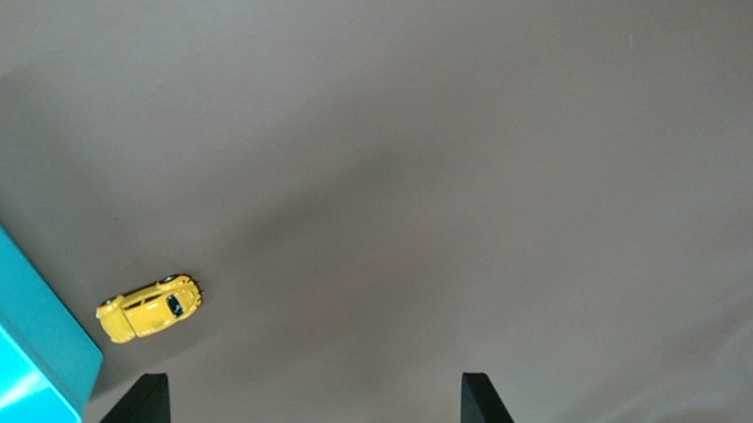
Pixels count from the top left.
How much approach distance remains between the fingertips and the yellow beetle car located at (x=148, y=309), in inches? ~13.0 inches
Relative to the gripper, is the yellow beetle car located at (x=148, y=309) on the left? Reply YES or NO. YES
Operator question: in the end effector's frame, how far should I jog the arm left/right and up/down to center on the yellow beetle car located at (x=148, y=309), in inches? 7.6 inches left / 3.3 inches down
